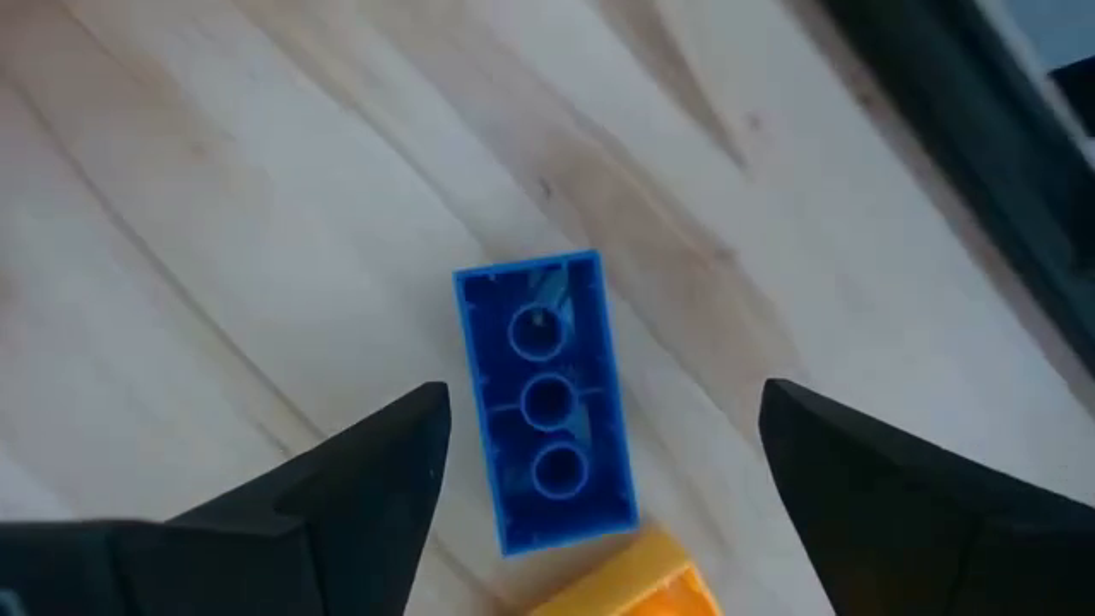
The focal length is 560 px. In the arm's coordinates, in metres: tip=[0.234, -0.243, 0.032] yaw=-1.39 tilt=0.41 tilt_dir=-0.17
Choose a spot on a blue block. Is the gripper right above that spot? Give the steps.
Blue block: at (546, 402)
Going straight down, the gripper lands at: (592, 396)
Error right in the image ≈ -0.011 m
Error up in the image ≈ -0.002 m
Image right, in the arm's axes = (cos(yaw), sin(yaw)) = (cos(-1.39), sin(-1.39)) = (0.180, -0.984)
Image up, in the arm's axes = (-sin(yaw), cos(yaw)) = (0.984, 0.180)
Move = error right × image right + error up × image up = -0.011 × (0.180, -0.984) + (-0.002) × (0.984, 0.180) = (-0.004, 0.010) m
New position = tip + move = (0.234, -0.243) + (-0.004, 0.010) = (0.230, -0.233) m
Length of the move = √((-0.004)² + 0.010²) = 0.011 m
Lined up (within 0.02 m)? 0.011 < 0.02, so yes
